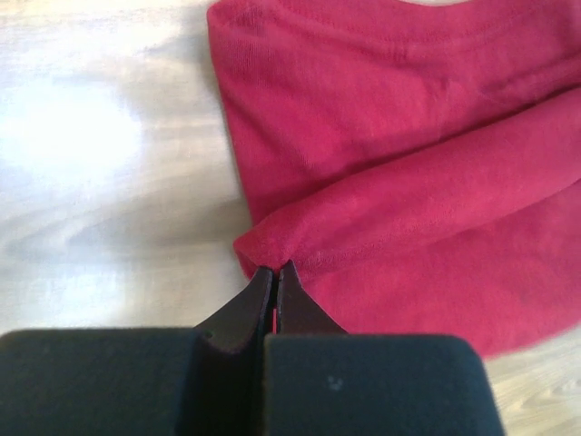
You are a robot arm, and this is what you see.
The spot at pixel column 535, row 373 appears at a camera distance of 30 cm.
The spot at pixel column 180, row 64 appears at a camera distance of 15 cm.
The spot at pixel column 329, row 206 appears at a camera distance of 17 cm.
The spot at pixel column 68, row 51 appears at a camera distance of 14 cm.
